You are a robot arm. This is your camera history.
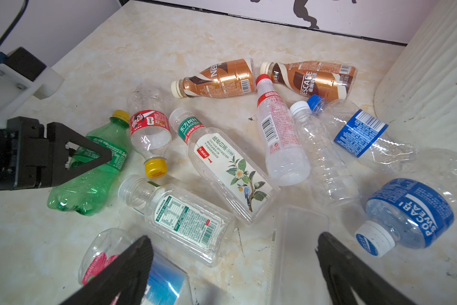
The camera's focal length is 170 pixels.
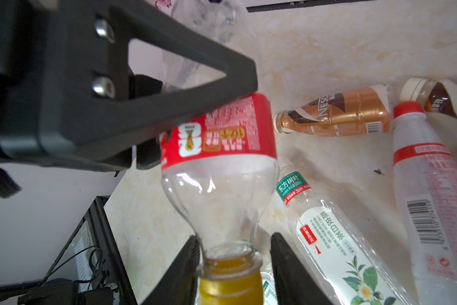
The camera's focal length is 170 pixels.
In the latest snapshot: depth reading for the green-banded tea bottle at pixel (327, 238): 0.182m
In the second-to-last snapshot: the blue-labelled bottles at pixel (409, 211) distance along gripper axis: 0.069m
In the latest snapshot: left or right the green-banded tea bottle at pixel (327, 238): right
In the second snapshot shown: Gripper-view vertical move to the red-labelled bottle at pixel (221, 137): up
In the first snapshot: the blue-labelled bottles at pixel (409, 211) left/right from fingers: right by 0.189m
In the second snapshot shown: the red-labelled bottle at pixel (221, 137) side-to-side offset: left by 0.004m
